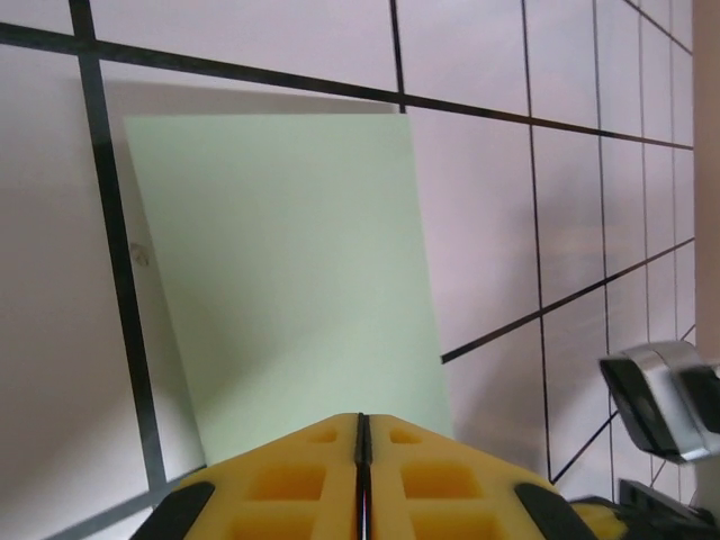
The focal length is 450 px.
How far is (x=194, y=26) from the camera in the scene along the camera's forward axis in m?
0.107

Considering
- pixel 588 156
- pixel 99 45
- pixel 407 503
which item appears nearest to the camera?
pixel 407 503

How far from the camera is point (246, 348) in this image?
11.8cm

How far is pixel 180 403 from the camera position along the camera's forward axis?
10.7cm

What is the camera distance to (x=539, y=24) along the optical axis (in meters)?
0.232

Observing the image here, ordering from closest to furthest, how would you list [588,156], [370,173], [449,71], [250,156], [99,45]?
1. [99,45]
2. [250,156]
3. [370,173]
4. [449,71]
5. [588,156]

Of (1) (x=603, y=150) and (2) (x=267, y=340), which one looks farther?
(1) (x=603, y=150)

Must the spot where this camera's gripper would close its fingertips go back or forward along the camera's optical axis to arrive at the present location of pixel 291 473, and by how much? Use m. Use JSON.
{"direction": "back", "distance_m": 0.021}

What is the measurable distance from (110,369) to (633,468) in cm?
40.6

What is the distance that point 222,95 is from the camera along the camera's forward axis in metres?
0.113

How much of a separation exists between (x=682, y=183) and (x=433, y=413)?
1.471ft

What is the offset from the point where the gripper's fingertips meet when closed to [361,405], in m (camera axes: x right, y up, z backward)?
(0.000, -0.010, -0.054)

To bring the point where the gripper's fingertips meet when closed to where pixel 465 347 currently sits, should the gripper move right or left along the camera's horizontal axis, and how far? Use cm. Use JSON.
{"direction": "right", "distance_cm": 4.4}

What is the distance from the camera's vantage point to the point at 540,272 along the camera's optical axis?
237mm

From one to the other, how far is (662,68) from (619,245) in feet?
0.659

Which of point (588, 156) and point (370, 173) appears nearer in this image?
point (370, 173)

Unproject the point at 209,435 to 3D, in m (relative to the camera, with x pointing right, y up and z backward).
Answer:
(-0.037, -0.041, -0.112)

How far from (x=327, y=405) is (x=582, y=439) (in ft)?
0.720

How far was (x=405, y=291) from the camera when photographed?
6.38 inches

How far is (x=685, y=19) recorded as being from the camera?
459mm

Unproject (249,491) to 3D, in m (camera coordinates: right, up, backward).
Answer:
(-0.016, -0.032, -0.064)

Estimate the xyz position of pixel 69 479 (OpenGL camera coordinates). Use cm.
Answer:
(-6.0, -4.3, -9.1)

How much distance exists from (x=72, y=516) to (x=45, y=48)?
0.095 meters

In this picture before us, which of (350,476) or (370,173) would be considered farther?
(370,173)

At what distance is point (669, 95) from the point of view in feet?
1.378

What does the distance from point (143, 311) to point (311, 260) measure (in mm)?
49

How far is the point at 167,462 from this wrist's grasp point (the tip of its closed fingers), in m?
0.049
